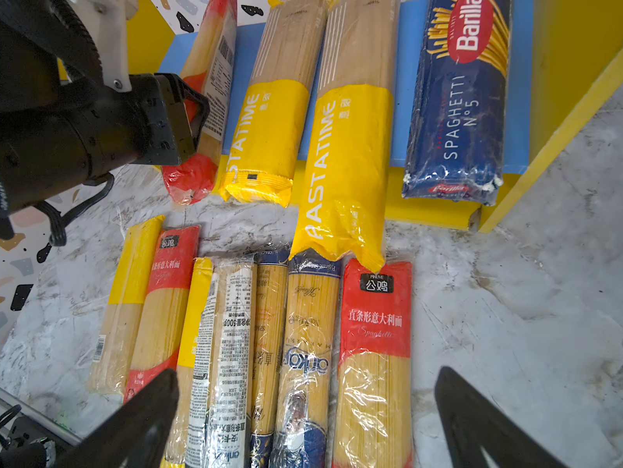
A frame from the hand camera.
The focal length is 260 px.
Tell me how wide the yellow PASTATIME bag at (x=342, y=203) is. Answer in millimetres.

71

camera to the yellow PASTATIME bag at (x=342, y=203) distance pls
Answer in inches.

8.2

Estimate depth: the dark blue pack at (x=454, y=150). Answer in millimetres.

185

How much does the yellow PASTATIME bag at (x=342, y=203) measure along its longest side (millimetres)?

152

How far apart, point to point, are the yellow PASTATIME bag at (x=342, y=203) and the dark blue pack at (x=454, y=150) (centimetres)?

8.6

